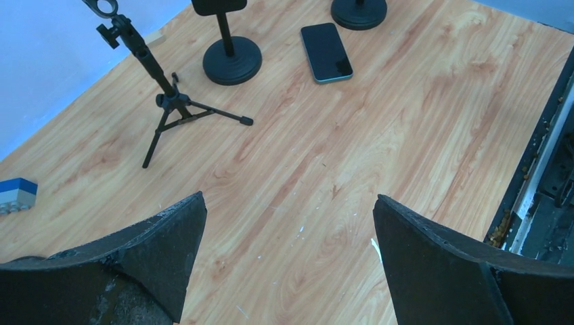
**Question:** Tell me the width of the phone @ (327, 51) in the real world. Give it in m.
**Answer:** 0.07

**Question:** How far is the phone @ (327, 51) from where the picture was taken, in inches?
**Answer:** 22

